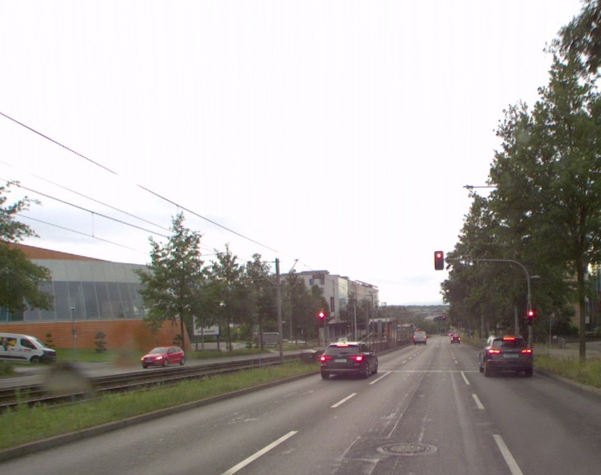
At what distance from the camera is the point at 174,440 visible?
7.91 m

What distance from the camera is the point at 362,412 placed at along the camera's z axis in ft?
33.4

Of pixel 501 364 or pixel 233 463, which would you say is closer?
pixel 233 463

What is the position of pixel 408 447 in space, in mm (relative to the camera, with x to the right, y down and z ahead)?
(1509, 2860, 6782)

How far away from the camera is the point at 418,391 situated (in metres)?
14.0

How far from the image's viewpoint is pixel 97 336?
194 feet

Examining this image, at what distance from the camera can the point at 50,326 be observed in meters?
63.1

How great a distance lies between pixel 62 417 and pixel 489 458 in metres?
7.44

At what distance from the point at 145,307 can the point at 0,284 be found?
25962mm

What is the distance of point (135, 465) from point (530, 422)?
637 cm

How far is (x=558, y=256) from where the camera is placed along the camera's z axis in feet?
66.3

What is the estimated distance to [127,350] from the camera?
6441 cm

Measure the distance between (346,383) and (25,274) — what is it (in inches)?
923

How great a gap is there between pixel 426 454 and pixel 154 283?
5043 cm

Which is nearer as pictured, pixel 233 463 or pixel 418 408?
pixel 233 463

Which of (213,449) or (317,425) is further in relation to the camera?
(317,425)

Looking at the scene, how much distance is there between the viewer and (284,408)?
36.5 feet

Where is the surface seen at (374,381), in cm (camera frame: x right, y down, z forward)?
(264, 499, 1765)

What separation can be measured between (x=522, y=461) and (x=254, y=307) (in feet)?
200

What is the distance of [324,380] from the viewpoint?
18.4 metres

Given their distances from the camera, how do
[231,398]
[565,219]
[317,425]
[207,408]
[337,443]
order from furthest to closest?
[565,219], [231,398], [207,408], [317,425], [337,443]

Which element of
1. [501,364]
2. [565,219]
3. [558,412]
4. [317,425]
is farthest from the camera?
[565,219]

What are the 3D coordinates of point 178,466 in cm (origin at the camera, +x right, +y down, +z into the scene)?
(-146, 274, 624)
